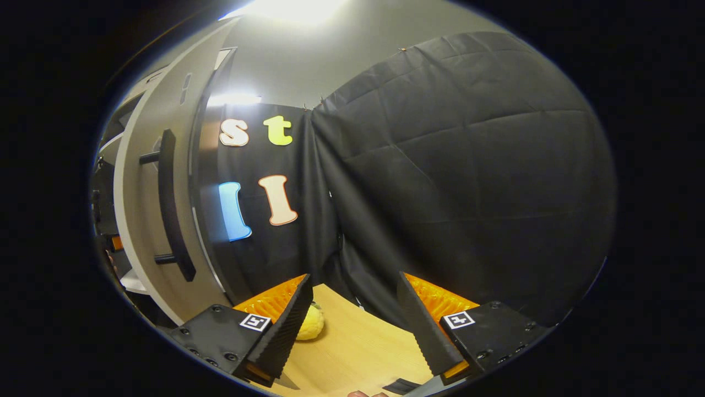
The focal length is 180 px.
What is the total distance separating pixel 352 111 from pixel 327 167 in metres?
0.396

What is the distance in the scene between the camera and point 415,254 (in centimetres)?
70.7

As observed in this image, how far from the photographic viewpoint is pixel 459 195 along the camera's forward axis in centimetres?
53.1

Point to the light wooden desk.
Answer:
[352,352]

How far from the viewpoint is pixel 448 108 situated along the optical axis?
0.481 m

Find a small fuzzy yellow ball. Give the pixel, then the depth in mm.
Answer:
(309,325), 416 mm

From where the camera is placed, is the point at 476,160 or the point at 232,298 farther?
the point at 476,160

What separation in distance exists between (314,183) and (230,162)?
20.36 inches

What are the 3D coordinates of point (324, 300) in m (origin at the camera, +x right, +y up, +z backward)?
(-0.132, -0.500, -0.668)

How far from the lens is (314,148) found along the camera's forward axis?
3.540 feet

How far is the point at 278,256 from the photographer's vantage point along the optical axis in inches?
31.55

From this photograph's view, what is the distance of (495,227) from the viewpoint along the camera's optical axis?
0.446m

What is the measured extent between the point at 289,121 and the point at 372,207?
878 millimetres

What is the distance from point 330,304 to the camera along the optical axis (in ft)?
2.114

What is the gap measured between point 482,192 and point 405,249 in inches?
17.37

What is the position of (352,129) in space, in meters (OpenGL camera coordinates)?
(-0.007, 0.426, -0.834)

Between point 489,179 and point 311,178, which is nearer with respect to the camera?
point 489,179

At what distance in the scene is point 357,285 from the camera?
895mm

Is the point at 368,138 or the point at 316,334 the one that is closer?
the point at 316,334
